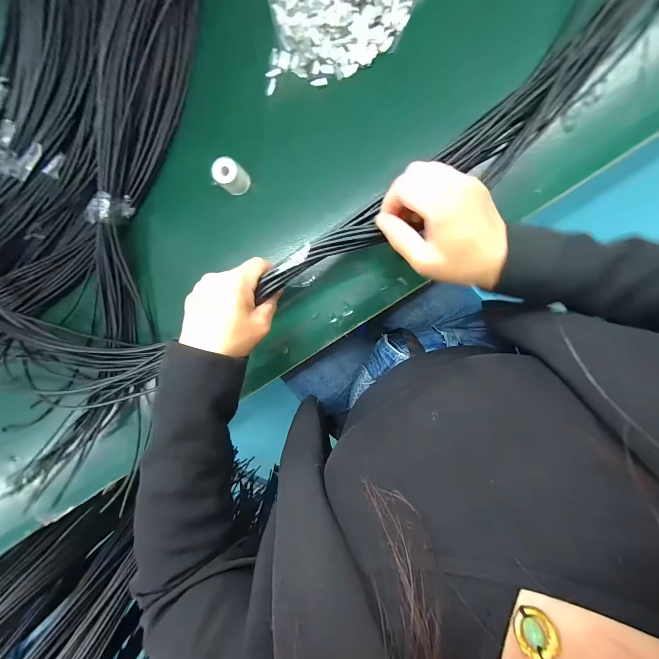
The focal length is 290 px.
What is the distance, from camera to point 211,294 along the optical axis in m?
0.259

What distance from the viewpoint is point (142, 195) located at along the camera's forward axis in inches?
14.74

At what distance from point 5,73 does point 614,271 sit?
0.674 m

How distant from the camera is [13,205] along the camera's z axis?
35.3 cm

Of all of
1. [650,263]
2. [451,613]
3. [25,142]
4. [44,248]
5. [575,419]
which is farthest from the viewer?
[44,248]

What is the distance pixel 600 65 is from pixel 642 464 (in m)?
0.405

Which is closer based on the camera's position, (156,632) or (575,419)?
(575,419)

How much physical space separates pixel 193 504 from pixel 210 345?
144 millimetres

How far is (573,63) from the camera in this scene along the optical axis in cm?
30.2

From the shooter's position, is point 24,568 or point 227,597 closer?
point 227,597

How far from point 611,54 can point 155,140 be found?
51.2 centimetres

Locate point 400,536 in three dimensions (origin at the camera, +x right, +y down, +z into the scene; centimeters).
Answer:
(4.1, 11.8, 16.8)

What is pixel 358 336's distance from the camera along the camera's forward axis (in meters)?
0.515

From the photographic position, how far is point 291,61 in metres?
0.338

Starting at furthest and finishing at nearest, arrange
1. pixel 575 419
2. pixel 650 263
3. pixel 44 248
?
pixel 44 248 → pixel 650 263 → pixel 575 419

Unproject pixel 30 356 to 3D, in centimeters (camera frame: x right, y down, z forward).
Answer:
(-40.5, 3.6, 39.9)

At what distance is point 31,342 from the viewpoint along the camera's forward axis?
392mm

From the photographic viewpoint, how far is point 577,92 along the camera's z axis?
1.026 feet

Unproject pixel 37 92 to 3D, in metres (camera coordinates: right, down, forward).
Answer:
(-0.340, -0.277, 0.344)

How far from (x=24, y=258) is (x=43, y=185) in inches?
3.81

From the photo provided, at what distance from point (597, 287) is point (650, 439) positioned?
0.434 ft

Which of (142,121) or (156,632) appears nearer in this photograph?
(156,632)

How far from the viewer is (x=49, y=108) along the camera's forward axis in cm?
34.3
